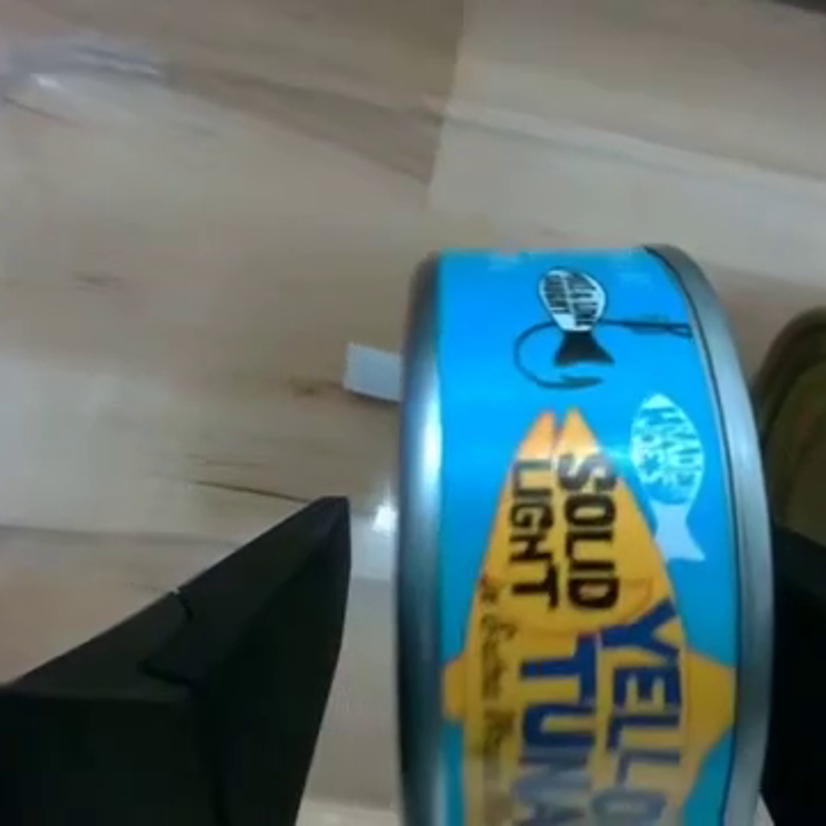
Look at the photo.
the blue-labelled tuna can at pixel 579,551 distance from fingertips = 4.2 cm
